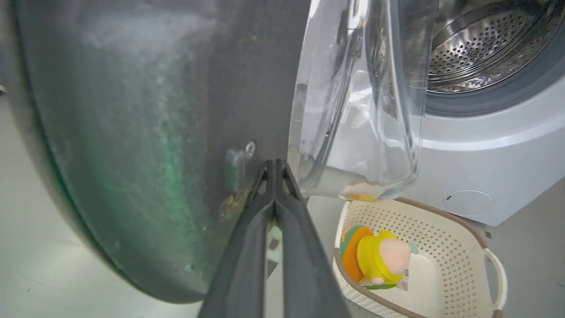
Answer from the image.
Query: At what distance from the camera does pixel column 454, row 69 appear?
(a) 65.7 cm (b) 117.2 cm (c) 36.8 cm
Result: (a) 65.7 cm
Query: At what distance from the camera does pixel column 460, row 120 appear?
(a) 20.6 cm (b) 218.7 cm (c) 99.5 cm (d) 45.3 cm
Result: (d) 45.3 cm
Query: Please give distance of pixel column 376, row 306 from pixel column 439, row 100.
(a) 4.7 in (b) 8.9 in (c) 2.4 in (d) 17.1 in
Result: (d) 17.1 in
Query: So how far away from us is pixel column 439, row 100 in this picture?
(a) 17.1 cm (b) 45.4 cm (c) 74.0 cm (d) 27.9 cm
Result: (b) 45.4 cm
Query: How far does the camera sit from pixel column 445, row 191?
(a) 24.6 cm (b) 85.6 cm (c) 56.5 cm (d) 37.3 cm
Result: (c) 56.5 cm
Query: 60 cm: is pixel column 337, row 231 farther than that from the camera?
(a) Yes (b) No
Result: (b) No
